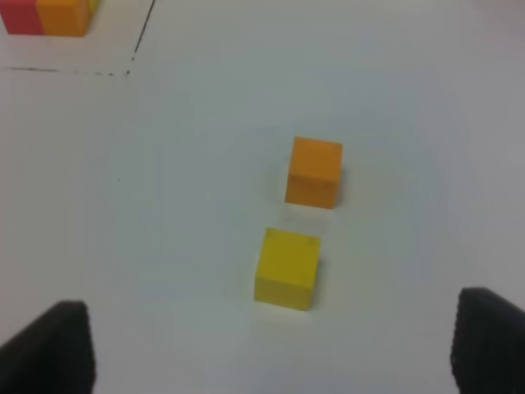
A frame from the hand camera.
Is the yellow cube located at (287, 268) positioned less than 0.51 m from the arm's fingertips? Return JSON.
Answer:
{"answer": true}
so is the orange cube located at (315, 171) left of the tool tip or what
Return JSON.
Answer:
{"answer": false}
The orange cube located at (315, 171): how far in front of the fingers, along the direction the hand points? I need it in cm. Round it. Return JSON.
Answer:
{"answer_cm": 29}
